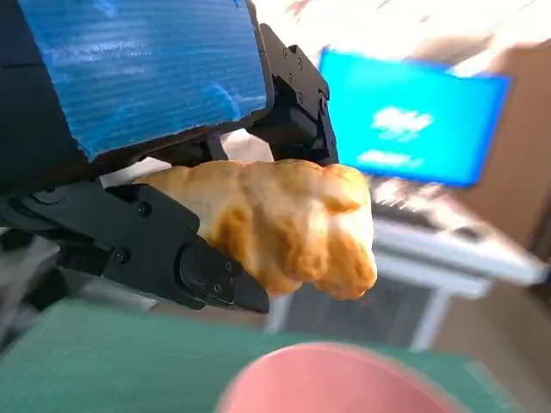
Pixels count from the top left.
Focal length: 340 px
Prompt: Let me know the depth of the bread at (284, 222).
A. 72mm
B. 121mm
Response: B. 121mm

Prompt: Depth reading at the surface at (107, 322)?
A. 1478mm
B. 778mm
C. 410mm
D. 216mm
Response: C. 410mm

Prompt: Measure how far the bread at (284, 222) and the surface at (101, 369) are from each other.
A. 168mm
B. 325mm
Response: B. 325mm

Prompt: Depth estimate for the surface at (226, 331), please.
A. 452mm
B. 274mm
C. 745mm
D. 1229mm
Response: A. 452mm

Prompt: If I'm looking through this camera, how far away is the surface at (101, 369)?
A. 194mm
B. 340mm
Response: B. 340mm

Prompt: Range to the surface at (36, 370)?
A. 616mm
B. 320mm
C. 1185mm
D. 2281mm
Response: B. 320mm

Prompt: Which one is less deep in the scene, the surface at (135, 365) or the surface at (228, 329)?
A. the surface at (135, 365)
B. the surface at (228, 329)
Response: A. the surface at (135, 365)

